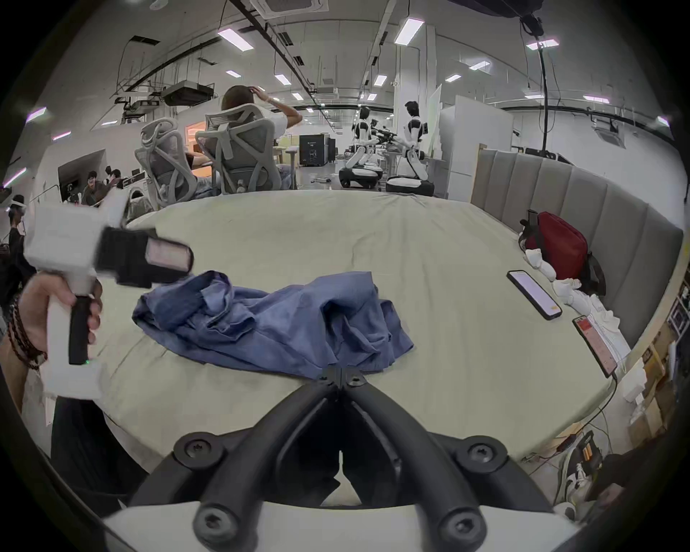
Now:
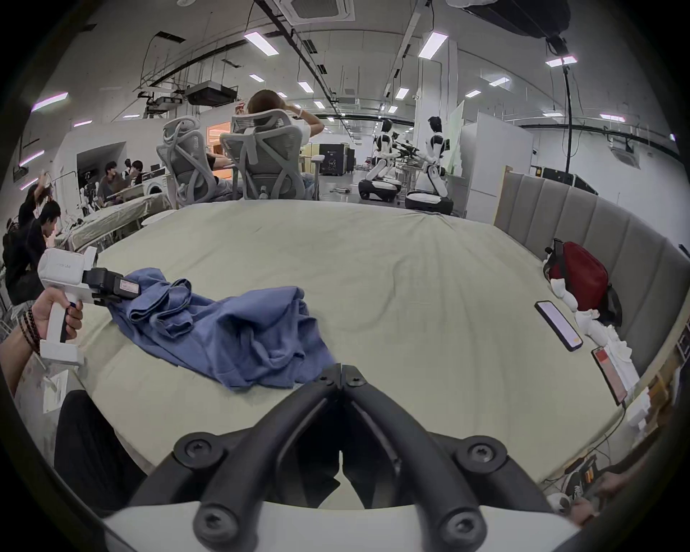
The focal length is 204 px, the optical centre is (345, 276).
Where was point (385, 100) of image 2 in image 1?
[364, 88]
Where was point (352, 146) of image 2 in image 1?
[333, 136]
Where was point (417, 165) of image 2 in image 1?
[397, 150]
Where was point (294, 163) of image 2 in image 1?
[268, 155]
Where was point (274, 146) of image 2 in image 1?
[248, 140]
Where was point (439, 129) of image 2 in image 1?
[416, 114]
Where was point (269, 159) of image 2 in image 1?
[244, 153]
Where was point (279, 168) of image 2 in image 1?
[254, 161]
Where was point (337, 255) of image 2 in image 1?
[303, 237]
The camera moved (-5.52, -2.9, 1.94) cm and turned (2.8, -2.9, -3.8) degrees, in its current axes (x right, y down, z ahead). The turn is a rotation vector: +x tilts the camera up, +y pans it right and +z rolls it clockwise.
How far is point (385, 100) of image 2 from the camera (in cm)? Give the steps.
Same point in image 1: (364, 88)
Lens distortion: too large to triangulate
Depth ≈ 564.6 cm
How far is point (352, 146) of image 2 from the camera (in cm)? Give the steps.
Same point in image 1: (333, 136)
Lens distortion: too large to triangulate
Depth ≈ 664.4 cm
